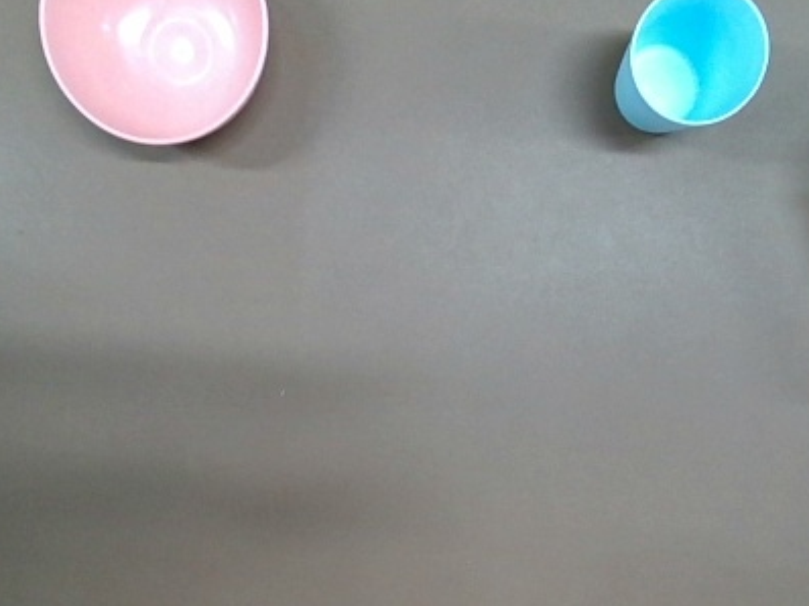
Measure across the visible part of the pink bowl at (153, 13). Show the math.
Physical size ≈ 13.2 cm
Opposite edges: (41, 35), (267, 35)
Size in the image = 267 - 41 = 226 px
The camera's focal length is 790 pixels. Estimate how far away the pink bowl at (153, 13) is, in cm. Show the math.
Depth = focal length × physical size / size in the image = 790 × 13.2 / 226 = 46.1 cm
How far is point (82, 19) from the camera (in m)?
0.47
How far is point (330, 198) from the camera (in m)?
0.53
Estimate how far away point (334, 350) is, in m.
0.55
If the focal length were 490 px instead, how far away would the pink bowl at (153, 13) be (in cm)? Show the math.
Depth = focal length × physical size / size in the image = 490 × 13.2 / 226 = 28.6 cm
